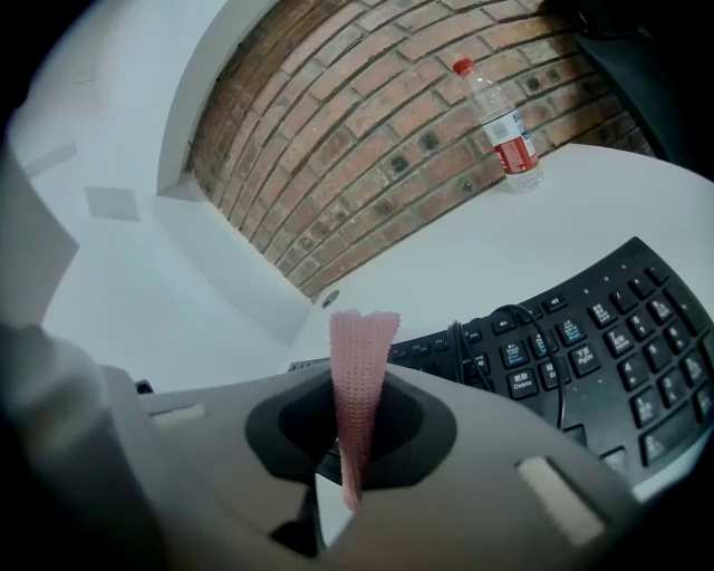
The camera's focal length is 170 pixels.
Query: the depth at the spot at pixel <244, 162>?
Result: Around 14.5 inches
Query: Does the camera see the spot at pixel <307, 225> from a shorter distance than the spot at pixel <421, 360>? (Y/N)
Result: N
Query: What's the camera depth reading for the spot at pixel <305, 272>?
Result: Around 21.9 inches
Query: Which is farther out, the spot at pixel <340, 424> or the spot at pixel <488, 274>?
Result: The spot at pixel <488, 274>
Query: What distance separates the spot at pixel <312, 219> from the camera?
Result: Around 17.0 inches
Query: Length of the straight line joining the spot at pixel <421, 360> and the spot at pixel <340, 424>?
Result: Around 3.0 inches
